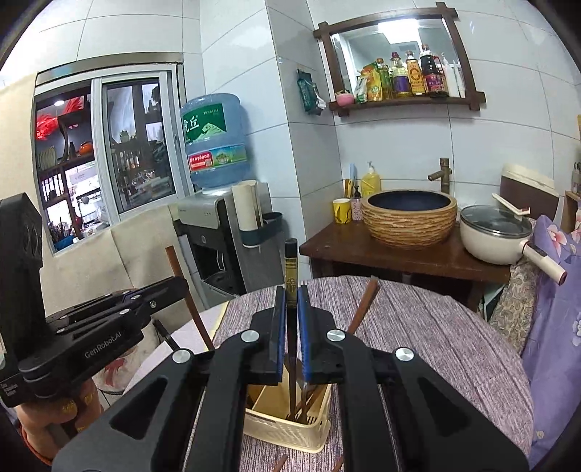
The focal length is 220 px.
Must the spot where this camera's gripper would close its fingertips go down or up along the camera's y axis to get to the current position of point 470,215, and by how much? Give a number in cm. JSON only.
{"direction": "up", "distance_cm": 10.2}

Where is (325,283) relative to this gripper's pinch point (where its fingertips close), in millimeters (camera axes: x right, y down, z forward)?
(97, 96, 472)

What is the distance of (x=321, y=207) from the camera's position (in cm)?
100.2

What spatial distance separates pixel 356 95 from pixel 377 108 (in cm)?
12.6

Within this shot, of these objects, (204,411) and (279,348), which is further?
(279,348)

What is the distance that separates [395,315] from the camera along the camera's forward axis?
0.43 metres

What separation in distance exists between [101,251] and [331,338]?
987 mm

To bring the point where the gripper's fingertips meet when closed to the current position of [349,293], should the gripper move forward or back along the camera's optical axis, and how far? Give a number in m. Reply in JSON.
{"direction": "forward", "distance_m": 0.413}

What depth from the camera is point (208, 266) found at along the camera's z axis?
3.334ft

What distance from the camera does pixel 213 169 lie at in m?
0.80

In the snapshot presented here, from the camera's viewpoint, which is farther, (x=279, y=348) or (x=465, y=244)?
(x=465, y=244)

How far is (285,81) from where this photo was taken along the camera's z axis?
0.73 m

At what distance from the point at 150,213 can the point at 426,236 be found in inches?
42.80

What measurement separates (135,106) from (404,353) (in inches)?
48.68

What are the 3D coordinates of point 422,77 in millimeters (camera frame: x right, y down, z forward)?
(553, -659, 629)

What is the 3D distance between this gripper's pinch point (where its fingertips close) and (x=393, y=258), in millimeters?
627

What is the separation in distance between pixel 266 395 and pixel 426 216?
633mm

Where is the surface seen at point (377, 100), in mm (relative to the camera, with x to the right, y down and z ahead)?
(384, -593, 799)

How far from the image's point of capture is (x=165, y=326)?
2.968 ft

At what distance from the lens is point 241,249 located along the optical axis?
0.86 m

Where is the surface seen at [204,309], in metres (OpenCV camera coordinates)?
(-0.467, 0.405, 1.117)

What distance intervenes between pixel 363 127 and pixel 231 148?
25.42 inches

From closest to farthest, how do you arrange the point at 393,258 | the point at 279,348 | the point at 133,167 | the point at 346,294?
the point at 279,348 → the point at 346,294 → the point at 393,258 → the point at 133,167

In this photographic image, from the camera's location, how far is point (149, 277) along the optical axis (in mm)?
853

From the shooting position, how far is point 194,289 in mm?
1055

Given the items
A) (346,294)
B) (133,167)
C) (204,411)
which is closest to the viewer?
(204,411)

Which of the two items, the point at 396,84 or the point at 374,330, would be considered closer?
the point at 374,330
